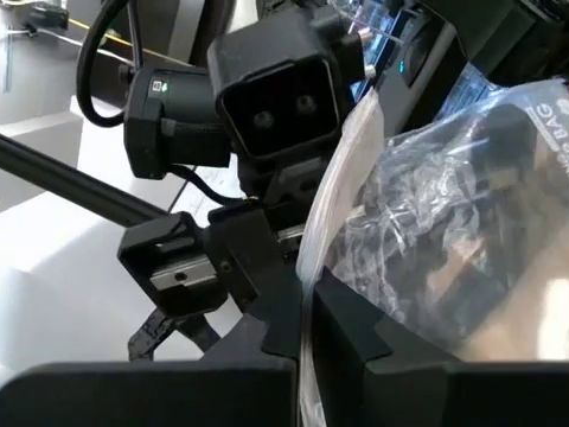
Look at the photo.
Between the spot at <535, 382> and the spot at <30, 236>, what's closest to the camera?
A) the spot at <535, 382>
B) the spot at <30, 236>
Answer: A) the spot at <535, 382>
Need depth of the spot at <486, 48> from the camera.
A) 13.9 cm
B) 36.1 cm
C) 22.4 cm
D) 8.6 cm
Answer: B) 36.1 cm
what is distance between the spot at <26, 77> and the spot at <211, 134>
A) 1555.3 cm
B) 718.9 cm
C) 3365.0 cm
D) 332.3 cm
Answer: D) 332.3 cm
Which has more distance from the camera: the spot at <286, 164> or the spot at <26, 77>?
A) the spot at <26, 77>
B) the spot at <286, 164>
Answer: A) the spot at <26, 77>
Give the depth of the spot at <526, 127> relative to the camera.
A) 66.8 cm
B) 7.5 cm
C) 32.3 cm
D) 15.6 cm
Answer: D) 15.6 cm
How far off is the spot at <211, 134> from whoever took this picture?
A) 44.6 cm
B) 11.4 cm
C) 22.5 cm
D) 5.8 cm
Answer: C) 22.5 cm
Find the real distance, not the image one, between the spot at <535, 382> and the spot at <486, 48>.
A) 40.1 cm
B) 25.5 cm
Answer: A) 40.1 cm
